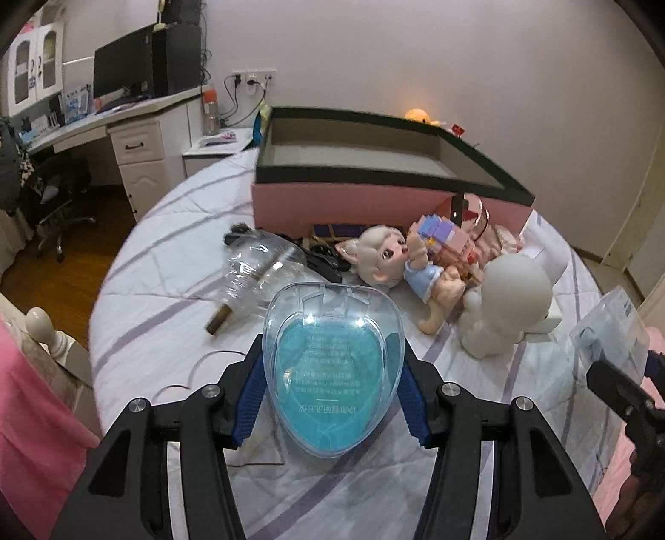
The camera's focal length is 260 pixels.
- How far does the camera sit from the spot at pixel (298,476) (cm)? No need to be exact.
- 9 cm
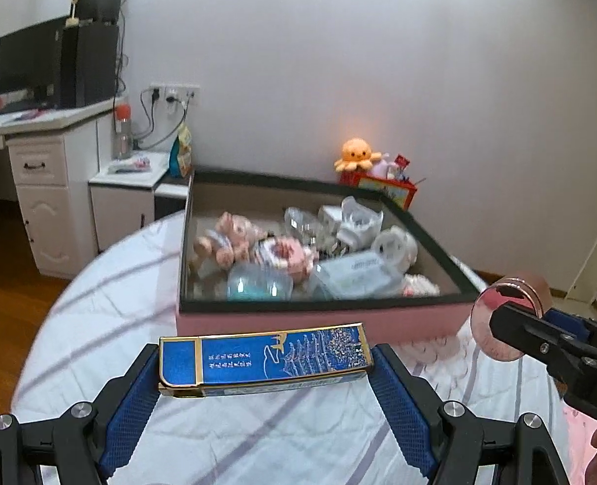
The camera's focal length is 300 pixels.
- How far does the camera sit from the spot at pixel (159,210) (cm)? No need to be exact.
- 113 cm
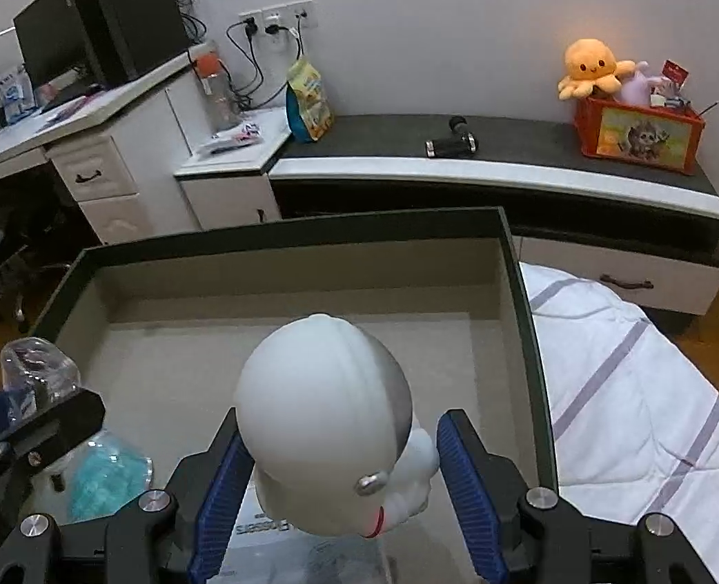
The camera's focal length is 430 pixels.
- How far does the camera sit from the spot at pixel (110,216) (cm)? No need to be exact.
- 109 cm
